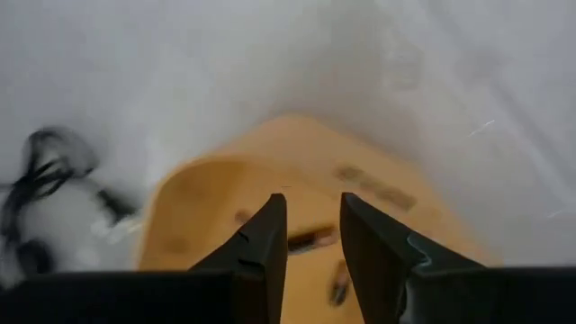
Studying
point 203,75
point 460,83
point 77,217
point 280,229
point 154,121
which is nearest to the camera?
point 280,229

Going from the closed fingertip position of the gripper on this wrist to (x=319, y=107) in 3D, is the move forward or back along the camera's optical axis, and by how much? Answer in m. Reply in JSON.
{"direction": "forward", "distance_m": 0.111}

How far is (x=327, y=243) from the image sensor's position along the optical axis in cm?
26.6

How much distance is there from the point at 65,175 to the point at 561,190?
435 mm

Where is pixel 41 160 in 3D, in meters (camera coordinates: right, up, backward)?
(-0.248, 0.002, -0.292)

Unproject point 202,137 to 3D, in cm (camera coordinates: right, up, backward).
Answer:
(-7.2, 2.2, -24.9)

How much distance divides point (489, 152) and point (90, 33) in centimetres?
31.8

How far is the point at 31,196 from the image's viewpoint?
0.32m

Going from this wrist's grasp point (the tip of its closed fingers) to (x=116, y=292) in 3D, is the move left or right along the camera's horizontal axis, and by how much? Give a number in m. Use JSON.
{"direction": "left", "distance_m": 0.031}

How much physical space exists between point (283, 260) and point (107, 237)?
311 mm

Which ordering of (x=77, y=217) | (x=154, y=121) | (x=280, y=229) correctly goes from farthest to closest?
(x=77, y=217) > (x=154, y=121) > (x=280, y=229)

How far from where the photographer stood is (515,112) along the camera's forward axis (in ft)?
0.65

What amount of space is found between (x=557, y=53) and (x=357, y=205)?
0.619 ft

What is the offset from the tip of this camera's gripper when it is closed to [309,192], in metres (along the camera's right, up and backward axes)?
(0.008, -0.006, -0.137)

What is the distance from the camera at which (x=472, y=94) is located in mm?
199

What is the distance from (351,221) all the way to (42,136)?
1.056ft

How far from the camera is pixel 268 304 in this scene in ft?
0.20

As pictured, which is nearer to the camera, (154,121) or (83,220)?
(154,121)

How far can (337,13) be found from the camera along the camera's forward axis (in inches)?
7.61

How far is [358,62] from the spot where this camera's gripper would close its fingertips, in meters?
0.14

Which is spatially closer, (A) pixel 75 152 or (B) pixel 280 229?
(B) pixel 280 229

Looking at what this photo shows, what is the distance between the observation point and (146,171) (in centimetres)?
27.4

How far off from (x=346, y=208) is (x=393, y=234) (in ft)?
0.07

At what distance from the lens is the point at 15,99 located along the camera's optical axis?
26.8 cm

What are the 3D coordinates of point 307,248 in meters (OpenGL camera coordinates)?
(0.019, -0.080, -0.272)

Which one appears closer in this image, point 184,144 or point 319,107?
point 319,107

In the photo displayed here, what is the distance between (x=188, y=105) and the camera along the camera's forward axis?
0.785 feet
